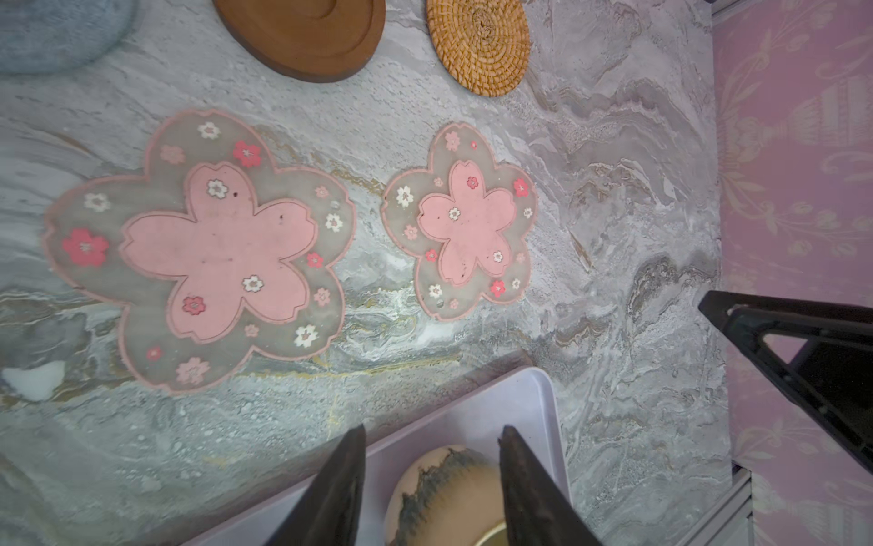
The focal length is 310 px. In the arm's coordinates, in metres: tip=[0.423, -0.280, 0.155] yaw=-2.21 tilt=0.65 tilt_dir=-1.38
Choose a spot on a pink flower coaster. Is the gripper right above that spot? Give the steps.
Pink flower coaster: at (210, 243)
Going straight down, the gripper lands at: (340, 343)
Error right in the image ~ -0.076 m
Error up in the image ~ 0.065 m
Image right, in the arm's axes = (cos(yaw), sin(yaw)) = (cos(-2.21), sin(-2.21)) = (-0.597, -0.803)
Image up, in the arm's axes = (-sin(yaw), cos(yaw)) = (0.803, -0.597)
Move = error right * image right + error up * image up = -0.076 * (-0.597, -0.803) + 0.065 * (0.803, -0.597) = (0.098, 0.022) m
Goal = tip + move = (0.423, -0.280) + (0.098, 0.022) = (0.521, -0.258) m
Length of the move = sqrt(0.098**2 + 0.022**2) = 0.100 m
Lined up (within 0.02 m)? 0.100 >= 0.02, so no
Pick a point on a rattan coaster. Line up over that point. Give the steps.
Rattan coaster: at (480, 35)
Going straight down, the gripper lands at: (340, 343)
Error right in the image ~ 0.116 m
Error up in the image ~ 0.236 m
Image right, in the arm's axes = (cos(yaw), sin(yaw)) = (cos(-2.21), sin(-2.21)) = (-0.597, -0.803)
Image up, in the arm's axes = (-sin(yaw), cos(yaw)) = (0.803, -0.597)
Move = error right * image right + error up * image up = 0.116 * (-0.597, -0.803) + 0.236 * (0.803, -0.597) = (0.120, -0.234) m
Goal = tip + move = (0.423, -0.280) + (0.120, -0.234) = (0.543, -0.514) m
Length of the move = sqrt(0.120**2 + (-0.234)**2) = 0.263 m
Lined up already (within 0.02 m)? 0.263 >= 0.02, so no
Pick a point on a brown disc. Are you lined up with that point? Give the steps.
Brown disc: at (313, 40)
Going straight down, the gripper lands at: (340, 343)
Error right in the image ~ -0.018 m
Error up in the image ~ 0.188 m
Image right, in the arm's axes = (cos(yaw), sin(yaw)) = (cos(-2.21), sin(-2.21)) = (-0.597, -0.803)
Image up, in the arm's axes = (-sin(yaw), cos(yaw)) = (0.803, -0.597)
Move = error right * image right + error up * image up = -0.018 * (-0.597, -0.803) + 0.188 * (0.803, -0.597) = (0.162, -0.098) m
Goal = tip + move = (0.423, -0.280) + (0.162, -0.098) = (0.585, -0.378) m
Length of the move = sqrt(0.162**2 + (-0.098)**2) = 0.189 m
Lined up (within 0.02 m)? 0.189 >= 0.02, so no
